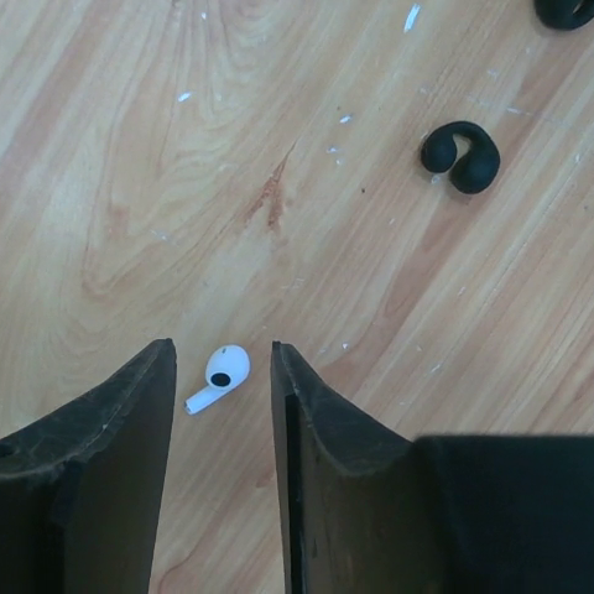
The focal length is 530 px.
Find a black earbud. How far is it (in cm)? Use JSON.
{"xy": [474, 173], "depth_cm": 17.9}
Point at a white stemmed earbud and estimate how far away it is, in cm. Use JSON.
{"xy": [229, 361], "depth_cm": 19.7}
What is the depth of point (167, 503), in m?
0.212
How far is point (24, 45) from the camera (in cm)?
15.9
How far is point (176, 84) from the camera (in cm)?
16.8
